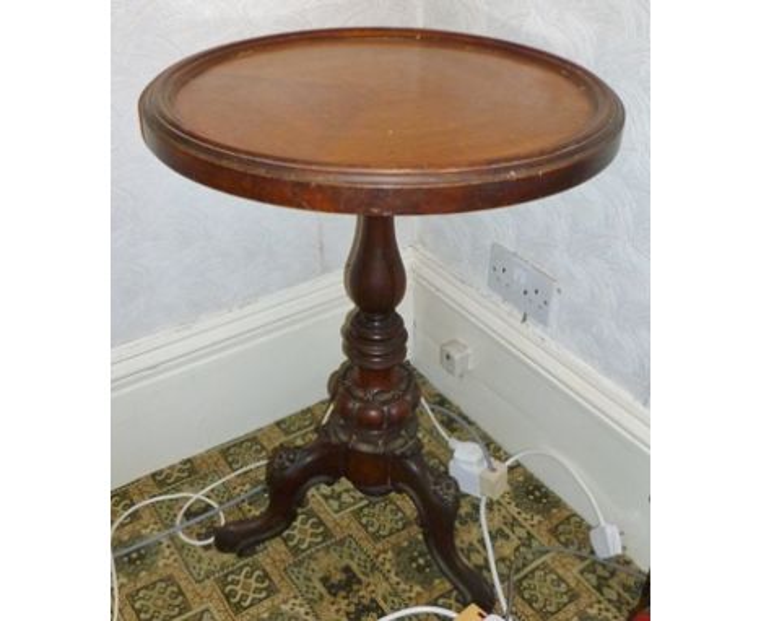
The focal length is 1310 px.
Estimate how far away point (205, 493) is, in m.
1.83
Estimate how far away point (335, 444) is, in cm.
167.7
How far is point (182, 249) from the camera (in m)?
1.77
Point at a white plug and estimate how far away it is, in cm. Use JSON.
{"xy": [477, 470], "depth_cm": 181.0}
